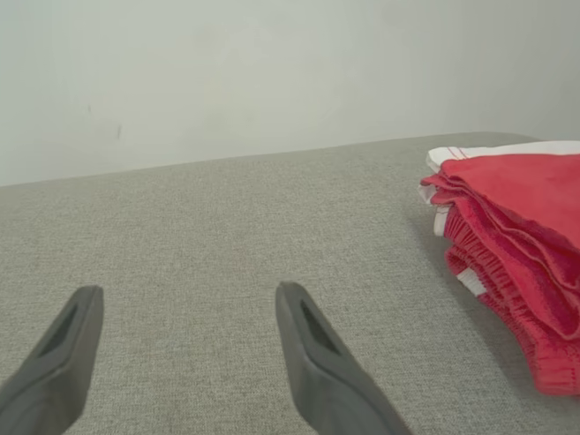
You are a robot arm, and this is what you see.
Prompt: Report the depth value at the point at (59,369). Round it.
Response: Roughly 7 cm from the viewpoint.

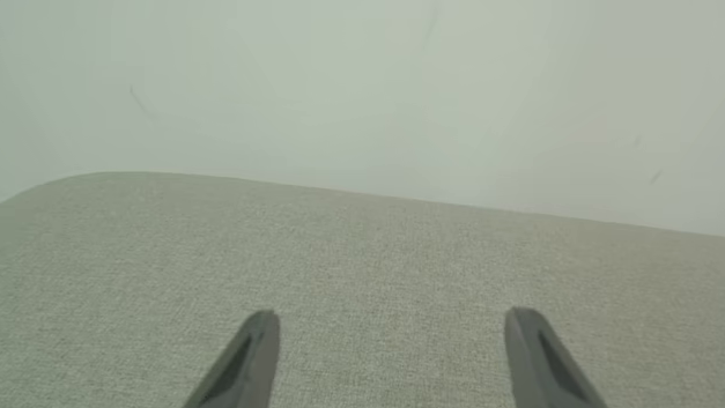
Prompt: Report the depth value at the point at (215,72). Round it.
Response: Roughly 66 cm from the viewpoint.

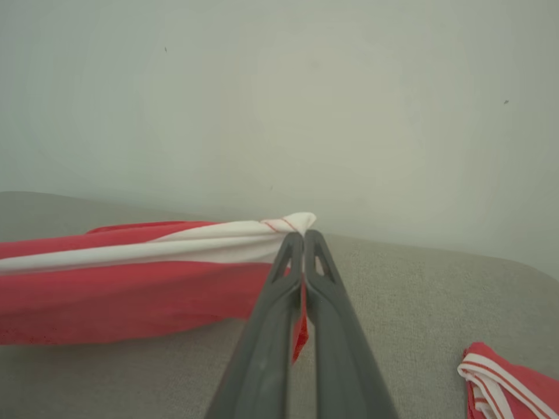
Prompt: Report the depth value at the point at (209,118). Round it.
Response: Roughly 58 cm from the viewpoint.

